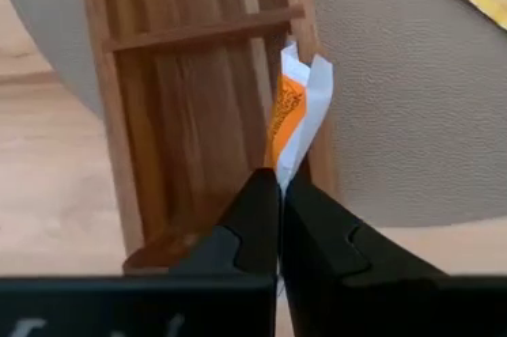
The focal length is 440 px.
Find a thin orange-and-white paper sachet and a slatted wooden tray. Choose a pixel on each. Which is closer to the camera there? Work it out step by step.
Thin orange-and-white paper sachet: pixel (295, 112), depth ≈ 10.4 cm
Slatted wooden tray: pixel (181, 30), depth ≈ 15.7 cm
Depths: 10.4 < 15.7
Closer: thin orange-and-white paper sachet
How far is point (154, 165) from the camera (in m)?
0.173
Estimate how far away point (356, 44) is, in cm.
18.4
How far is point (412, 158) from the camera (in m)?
0.185
